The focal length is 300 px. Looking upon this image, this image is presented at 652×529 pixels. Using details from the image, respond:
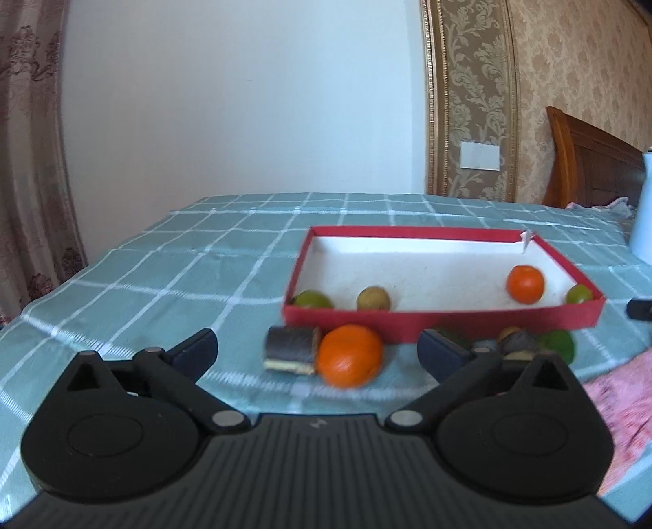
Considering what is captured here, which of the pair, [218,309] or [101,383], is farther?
[218,309]

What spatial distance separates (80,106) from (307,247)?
0.969 m

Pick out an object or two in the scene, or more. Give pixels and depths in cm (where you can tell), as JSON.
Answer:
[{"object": "green fruit", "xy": [579, 294]}, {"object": "red tray", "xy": [444, 318], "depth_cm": 20.2}, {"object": "dark cylinder", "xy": [291, 350], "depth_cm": 18.5}, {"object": "brown fruit", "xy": [373, 299], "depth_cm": 24.2}]

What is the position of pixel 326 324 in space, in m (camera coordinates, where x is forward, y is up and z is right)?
(0.214, -0.047, 0.006)

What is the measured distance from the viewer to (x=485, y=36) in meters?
0.697

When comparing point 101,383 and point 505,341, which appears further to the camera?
point 505,341

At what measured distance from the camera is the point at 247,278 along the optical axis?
1.090 feet

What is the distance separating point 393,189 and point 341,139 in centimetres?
23.5

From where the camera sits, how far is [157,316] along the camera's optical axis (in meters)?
0.261

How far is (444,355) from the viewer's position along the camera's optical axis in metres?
0.108

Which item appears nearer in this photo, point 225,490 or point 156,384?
point 225,490

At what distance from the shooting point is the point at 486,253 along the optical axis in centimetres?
36.2

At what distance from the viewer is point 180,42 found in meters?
0.676

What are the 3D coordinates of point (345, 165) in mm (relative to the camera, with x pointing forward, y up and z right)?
(901, 287, 84)

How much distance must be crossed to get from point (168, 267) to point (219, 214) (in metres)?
0.238

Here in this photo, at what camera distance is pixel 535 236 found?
34.0 cm

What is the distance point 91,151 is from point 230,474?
107.9cm

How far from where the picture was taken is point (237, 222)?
523mm
